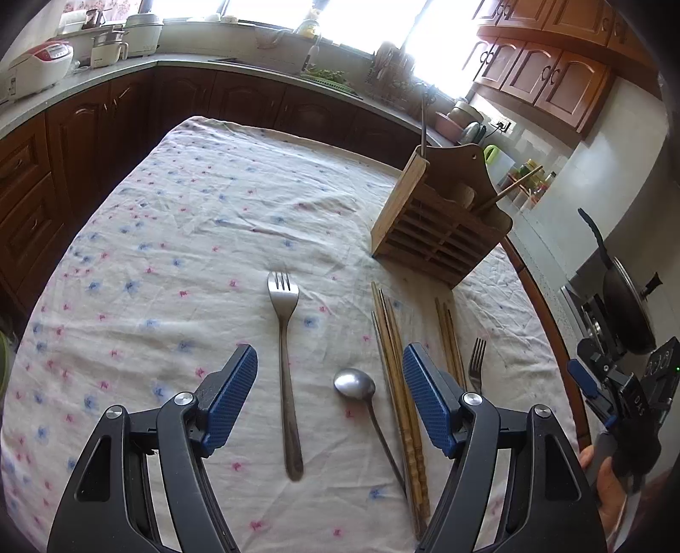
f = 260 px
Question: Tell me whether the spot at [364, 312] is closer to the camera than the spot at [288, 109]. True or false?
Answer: True

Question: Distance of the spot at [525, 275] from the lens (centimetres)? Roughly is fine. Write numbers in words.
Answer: Fifty-three centimetres

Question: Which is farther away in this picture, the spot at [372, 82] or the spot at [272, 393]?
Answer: The spot at [372, 82]

